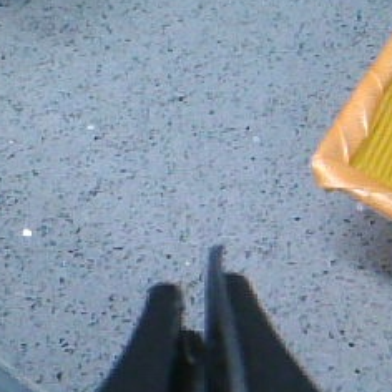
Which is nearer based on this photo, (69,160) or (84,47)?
(69,160)

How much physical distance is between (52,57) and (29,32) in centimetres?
2.4

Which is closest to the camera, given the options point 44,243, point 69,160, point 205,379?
point 205,379

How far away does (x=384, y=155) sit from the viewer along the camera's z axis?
0.31 metres

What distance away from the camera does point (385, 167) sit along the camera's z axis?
1.026 feet

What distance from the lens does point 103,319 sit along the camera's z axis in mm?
338

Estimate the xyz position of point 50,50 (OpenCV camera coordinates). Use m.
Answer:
(-0.076, -0.076, 0.422)

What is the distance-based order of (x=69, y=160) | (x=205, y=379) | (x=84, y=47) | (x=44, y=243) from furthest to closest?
(x=84, y=47), (x=69, y=160), (x=44, y=243), (x=205, y=379)

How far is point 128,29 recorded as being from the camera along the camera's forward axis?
1.405 ft

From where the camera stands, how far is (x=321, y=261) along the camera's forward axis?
34.6 centimetres

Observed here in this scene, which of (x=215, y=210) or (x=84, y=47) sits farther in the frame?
(x=84, y=47)

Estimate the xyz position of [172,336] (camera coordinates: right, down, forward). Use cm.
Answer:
(-0.3, 1.6, 9.7)

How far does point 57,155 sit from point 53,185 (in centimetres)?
1.7

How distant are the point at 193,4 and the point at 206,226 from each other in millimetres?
140

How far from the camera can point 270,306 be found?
33.6 cm

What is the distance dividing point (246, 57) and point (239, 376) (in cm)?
33.7

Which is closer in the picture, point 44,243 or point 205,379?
point 205,379

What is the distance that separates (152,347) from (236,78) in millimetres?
319

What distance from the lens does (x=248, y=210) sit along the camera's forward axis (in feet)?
1.19

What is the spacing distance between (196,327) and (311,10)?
1.156ft

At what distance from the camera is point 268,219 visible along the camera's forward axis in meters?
0.36

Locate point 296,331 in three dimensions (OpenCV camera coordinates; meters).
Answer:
(0.040, 0.053, 0.330)

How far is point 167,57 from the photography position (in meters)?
0.41
